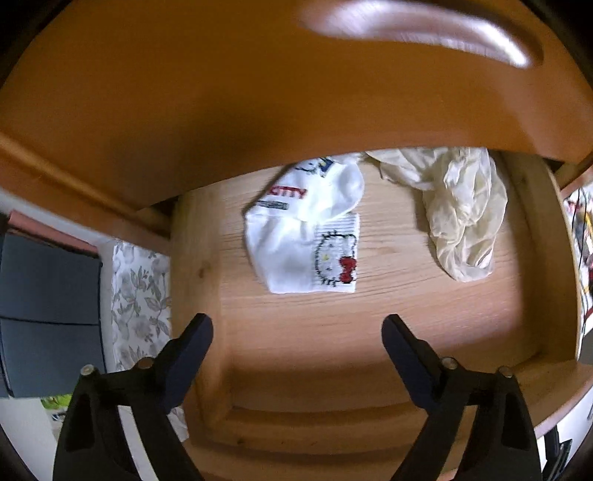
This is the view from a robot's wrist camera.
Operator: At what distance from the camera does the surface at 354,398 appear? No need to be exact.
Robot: 169 mm.
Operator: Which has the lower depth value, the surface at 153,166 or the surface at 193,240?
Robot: The surface at 153,166.
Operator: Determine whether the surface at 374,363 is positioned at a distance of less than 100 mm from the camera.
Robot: No.
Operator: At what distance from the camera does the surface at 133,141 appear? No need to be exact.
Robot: 73 mm.
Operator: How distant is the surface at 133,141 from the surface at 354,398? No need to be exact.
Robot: 239 mm.
